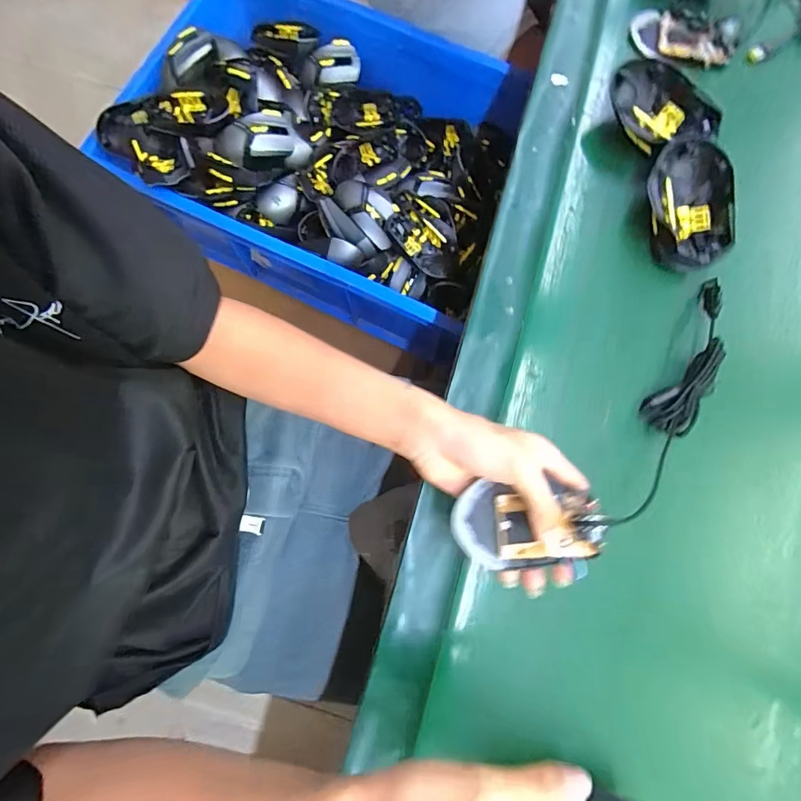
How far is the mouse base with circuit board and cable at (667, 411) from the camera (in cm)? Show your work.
Endpoints: (453, 537), (721, 304)
Real span ≈ 29.3 cm
Span in the image = √((721 − 453)² + (537 − 304)²) = 355 px
Focal length ≈ 420 px
Distance = focal length × real span / span in the image = 420 × 29.3 / 355 = 34.7 cm
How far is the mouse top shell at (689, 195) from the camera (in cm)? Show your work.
Endpoints: (685, 136), (695, 270)
Real span ≈ 13.1 cm
Span in the image = √((695 − 685)² + (270 − 136)²) = 134 px
Distance = focal length × real span / span in the image = 420 × 13.1 / 134 = 41.1 cm
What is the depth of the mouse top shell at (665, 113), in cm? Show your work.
Endpoints: (612, 109), (720, 110)
Real span ≈ 11.0 cm
Span in the image = √((720 − 612)² + (110 − 109)²) = 108 px
Distance = focal length × real span / span in the image = 420 × 11.0 / 108 = 42.8 cm
